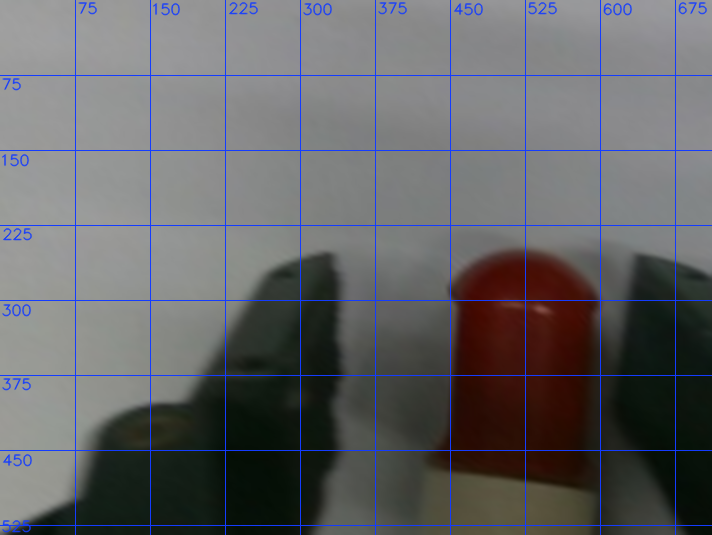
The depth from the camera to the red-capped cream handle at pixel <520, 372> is 89 millimeters.
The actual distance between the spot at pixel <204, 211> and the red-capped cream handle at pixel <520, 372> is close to 63 millimeters.
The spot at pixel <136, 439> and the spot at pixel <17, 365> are 68 millimeters apart.
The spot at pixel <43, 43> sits 139 millimeters from the camera.
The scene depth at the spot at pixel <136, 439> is 64 millimeters.
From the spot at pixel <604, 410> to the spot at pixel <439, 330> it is 29 millimeters.
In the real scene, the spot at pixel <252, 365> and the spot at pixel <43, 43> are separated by 99 millimeters, point to point.
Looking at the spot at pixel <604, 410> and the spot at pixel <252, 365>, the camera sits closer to the spot at pixel <252, 365>.
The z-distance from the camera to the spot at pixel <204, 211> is 124 millimeters.
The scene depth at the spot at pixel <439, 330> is 113 millimeters.
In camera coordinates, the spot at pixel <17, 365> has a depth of 121 millimeters.
